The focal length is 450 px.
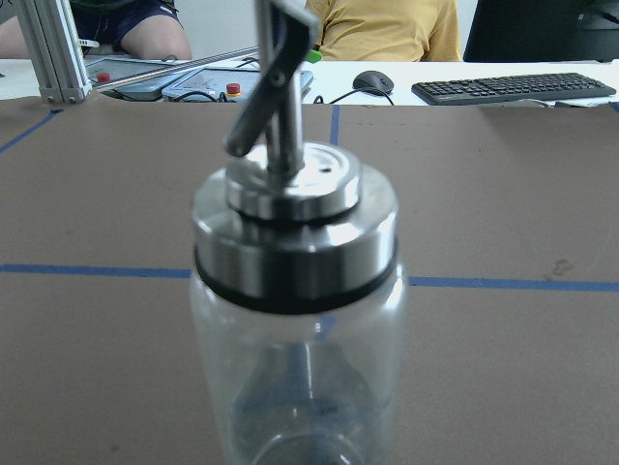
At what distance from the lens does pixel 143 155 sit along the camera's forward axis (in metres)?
0.523

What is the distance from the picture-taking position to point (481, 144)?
0.547m

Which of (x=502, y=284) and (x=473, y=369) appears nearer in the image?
(x=473, y=369)

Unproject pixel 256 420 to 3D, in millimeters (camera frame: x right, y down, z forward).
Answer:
(-14, 51, 120)

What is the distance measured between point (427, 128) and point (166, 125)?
348 millimetres

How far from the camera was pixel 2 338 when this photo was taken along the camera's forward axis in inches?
11.37

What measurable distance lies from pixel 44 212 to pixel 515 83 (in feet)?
3.318

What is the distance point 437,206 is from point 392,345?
0.998ft

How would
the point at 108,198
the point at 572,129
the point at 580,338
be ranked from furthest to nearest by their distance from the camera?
the point at 572,129
the point at 108,198
the point at 580,338

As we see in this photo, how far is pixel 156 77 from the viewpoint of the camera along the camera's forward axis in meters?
1.034

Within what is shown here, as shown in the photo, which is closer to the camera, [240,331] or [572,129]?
[240,331]

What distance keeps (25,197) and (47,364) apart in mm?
240

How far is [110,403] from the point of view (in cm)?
24.9

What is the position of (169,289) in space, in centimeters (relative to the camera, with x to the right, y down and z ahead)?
(-10.4, 4.3, 32.9)

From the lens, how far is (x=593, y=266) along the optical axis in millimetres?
350

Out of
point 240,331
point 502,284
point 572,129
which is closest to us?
point 240,331

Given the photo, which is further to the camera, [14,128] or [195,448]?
[14,128]

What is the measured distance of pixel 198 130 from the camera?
58.8cm

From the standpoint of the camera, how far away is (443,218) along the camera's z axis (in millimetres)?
409

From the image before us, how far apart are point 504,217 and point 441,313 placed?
151 mm

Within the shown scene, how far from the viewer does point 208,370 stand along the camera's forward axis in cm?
12.3

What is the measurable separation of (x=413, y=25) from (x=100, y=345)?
1451 millimetres

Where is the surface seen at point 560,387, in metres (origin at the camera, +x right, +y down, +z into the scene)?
(0.144, 0.091, 0.258)
